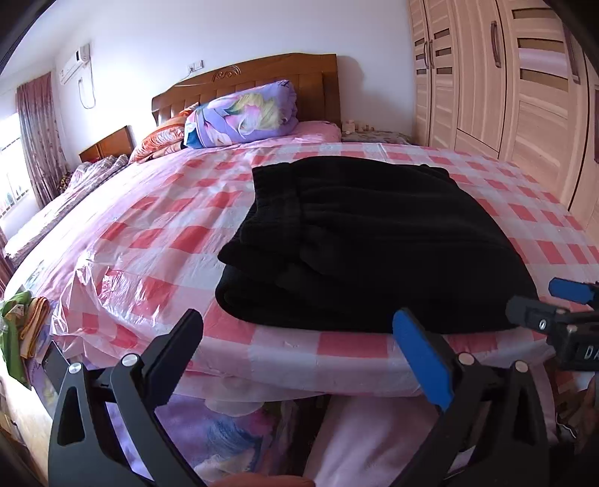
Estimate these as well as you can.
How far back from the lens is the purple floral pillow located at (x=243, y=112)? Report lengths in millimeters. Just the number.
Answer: 1147
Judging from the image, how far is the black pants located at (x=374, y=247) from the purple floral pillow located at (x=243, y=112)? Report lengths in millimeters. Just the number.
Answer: 1298
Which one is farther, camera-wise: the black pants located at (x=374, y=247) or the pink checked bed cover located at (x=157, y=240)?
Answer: pink checked bed cover
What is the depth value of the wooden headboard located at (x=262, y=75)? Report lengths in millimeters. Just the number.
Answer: 1453
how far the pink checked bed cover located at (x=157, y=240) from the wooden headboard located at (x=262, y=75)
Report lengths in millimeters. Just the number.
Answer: 1748
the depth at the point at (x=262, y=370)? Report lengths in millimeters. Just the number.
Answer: 184
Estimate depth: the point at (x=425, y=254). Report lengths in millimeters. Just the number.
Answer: 160
